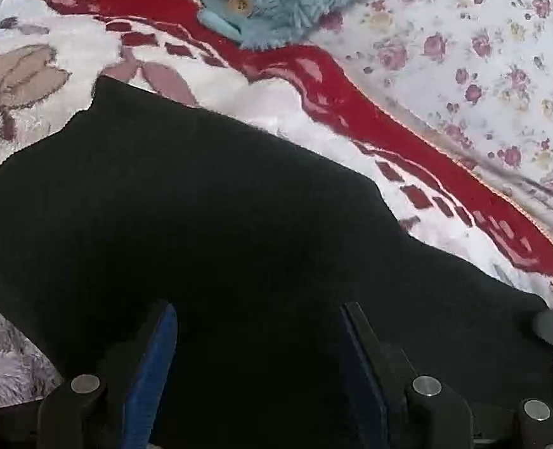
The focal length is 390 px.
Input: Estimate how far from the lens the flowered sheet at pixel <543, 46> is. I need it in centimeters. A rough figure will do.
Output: 36
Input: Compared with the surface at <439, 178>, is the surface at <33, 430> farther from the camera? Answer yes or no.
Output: no
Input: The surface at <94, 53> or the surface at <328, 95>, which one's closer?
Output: surface at <94, 53>
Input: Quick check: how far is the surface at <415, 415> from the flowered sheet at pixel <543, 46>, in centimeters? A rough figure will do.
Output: 49
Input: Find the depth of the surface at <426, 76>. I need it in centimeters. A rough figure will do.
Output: 38
